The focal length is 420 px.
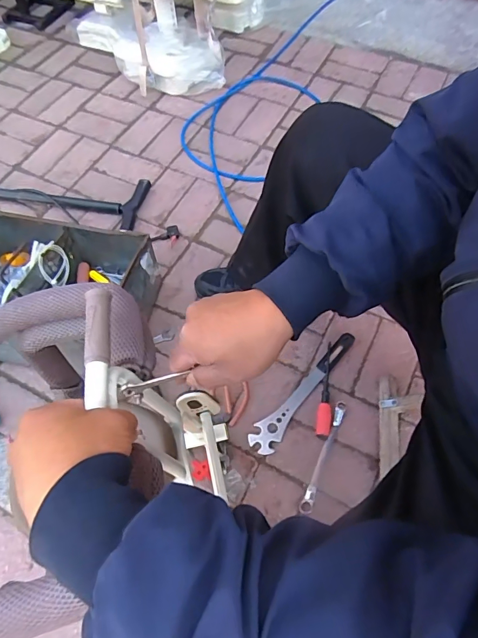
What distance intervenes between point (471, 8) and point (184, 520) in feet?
6.39

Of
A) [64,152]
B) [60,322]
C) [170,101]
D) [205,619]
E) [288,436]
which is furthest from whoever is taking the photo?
[170,101]

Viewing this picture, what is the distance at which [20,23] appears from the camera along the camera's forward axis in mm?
1501

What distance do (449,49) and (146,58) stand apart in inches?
39.70

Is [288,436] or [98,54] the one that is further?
[98,54]

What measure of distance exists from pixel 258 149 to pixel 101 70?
65.3 cm

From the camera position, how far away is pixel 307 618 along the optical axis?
7.85 inches

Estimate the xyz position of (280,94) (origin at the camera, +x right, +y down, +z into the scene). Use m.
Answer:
(0.132, -0.707, 1.316)

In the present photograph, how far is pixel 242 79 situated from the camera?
1.35 meters

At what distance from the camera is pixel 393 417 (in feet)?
2.64

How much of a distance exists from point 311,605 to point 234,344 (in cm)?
20.3

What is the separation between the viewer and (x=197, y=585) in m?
0.21

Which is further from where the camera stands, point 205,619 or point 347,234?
point 347,234

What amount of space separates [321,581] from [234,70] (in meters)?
1.49

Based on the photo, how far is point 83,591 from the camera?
232 mm

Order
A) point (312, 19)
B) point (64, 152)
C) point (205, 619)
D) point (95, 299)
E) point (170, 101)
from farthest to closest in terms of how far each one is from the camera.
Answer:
point (312, 19)
point (170, 101)
point (64, 152)
point (95, 299)
point (205, 619)

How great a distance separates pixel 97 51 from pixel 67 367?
1.32m

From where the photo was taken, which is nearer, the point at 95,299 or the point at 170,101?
the point at 95,299

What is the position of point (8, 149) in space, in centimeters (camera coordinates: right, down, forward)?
(-67.1, -49.2, 121.5)

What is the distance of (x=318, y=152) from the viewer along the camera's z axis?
1.717ft

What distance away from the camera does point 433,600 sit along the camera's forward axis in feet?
0.64

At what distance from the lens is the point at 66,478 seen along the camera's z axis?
253 millimetres

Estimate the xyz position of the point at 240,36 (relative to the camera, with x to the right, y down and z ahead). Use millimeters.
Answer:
(7, -988, 1462)
